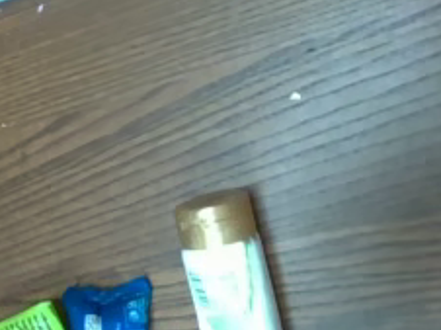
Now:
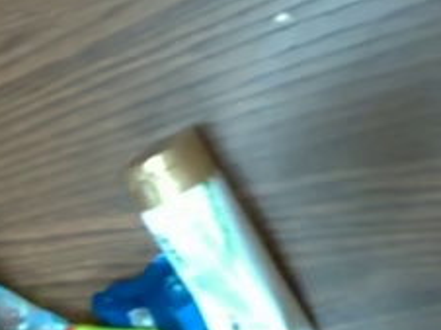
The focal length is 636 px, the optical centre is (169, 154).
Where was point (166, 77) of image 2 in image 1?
[196, 149]
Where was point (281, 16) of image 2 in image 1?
[295, 95]
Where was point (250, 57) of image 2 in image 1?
[269, 130]
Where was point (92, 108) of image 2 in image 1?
[131, 177]
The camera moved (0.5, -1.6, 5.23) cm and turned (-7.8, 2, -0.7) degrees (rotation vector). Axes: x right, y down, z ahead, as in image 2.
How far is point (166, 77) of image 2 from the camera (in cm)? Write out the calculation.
Same point in image 1: (196, 149)
Lens distortion: small
Without the rotation = (196, 149) rotated by (7.8, -2, 0.7) degrees = (175, 62)
Disparity in y = 62 − 77 = -15 px
Pixels from centre = 62 − 154 = -92 px
Depth = (focal length × move down − pixels from centre × move ahead) / disparity = (636 × (-1.6) − (-92) × 5.23) / (-15) = (-1017.6 − (-481.16)) / (-15) = -536.44 / (-15) = 35.8 cm
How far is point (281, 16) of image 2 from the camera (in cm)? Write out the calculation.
Same point in image 1: (295, 95)
Lens distortion: small
Without the rotation = (295, 95) rotated by (7.8, -2, 0.7) degrees = (276, 8)
Disparity in y = 8 − 16 = -8 px, too small to triangulate
Depth ≈ 34.5 cm
